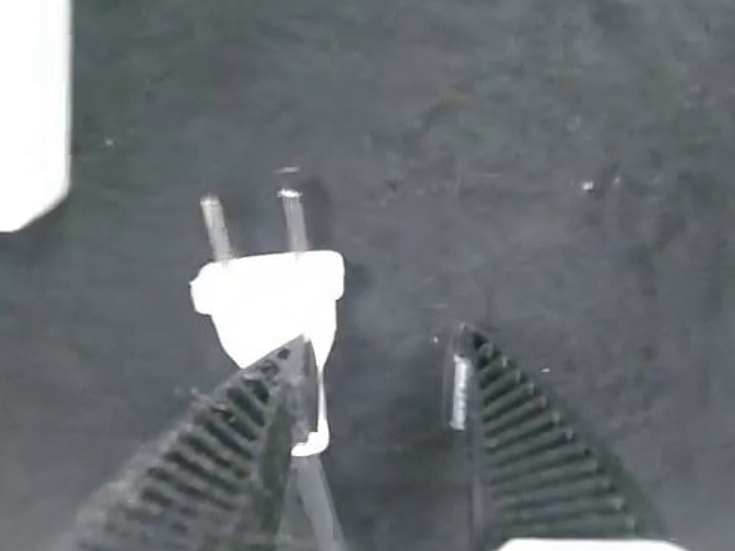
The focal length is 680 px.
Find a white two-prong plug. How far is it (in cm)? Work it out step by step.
Location: (271, 298)
Edge pixels: (199, 312), (334, 324)
Apparent span = √((334 - 199)² + (324 - 312)²) = 136 px
Actual span ≈ 2.5 cm
Depth = focal length · actual span / apparent span = 680 · 2.5 / 136 = 12.5 cm
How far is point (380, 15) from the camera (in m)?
0.109
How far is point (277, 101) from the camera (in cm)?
11.3
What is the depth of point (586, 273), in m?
0.129
